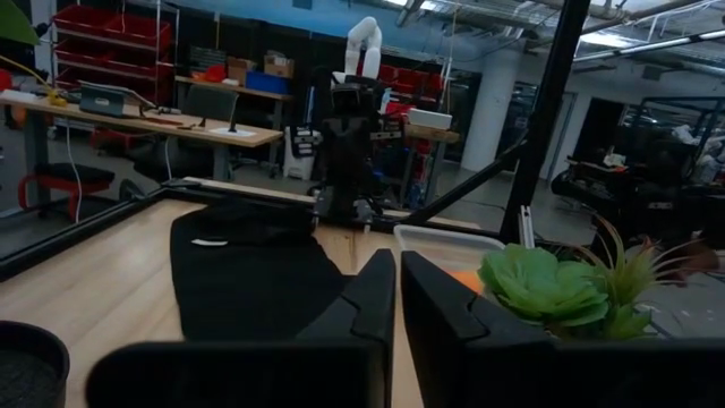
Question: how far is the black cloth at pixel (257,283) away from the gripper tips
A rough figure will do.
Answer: Roughly 41 centimeters.

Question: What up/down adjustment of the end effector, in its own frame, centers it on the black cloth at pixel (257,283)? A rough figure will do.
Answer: Down: 20 centimeters.

